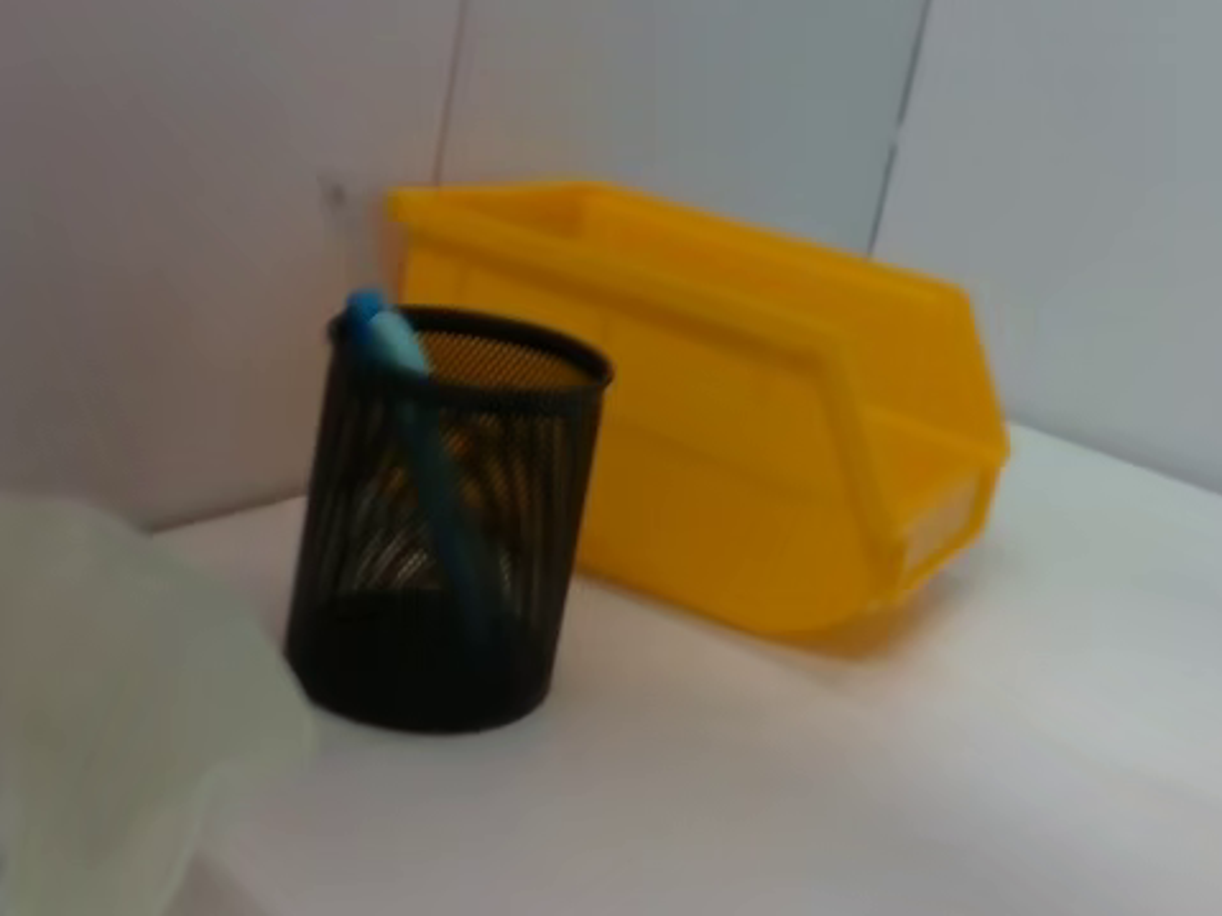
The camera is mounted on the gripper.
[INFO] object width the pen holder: 74 mm
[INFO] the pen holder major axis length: 127 mm
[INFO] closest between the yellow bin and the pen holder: the pen holder
